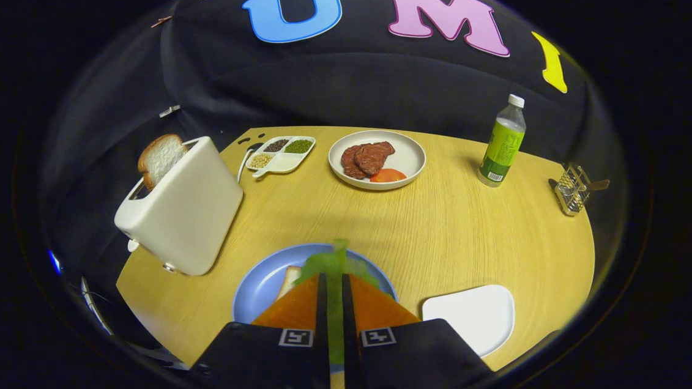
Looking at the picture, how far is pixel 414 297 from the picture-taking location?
0.694 ft

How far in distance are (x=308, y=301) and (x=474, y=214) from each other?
0.319m

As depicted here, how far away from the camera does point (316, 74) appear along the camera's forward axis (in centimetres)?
48.9

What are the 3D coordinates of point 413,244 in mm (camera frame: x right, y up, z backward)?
(99, -84, -274)

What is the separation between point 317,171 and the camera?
439 mm

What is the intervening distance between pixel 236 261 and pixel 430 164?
446 millimetres

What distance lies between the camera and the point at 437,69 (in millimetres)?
392

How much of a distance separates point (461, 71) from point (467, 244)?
1.636ft

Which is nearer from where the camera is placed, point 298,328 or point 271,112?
point 298,328

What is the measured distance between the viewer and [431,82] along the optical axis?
0.430m

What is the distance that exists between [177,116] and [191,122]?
0.084 metres

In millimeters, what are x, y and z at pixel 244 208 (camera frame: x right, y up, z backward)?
(-207, -32, -372)

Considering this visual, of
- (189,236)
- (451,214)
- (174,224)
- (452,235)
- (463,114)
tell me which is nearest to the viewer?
(174,224)

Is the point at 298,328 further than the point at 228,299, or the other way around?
the point at 228,299

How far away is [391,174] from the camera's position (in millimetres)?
389

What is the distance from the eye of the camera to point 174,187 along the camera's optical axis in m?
0.192

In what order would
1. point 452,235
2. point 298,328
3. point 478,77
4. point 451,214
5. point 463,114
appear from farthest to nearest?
point 463,114 → point 478,77 → point 451,214 → point 452,235 → point 298,328

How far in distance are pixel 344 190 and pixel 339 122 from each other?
1.126 ft

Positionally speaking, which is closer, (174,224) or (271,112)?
(174,224)

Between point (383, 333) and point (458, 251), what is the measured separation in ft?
0.804

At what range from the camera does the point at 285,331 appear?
62mm

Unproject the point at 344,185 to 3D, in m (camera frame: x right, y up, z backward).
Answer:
(-0.003, 0.020, -0.395)

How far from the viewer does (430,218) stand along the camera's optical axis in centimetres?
30.9
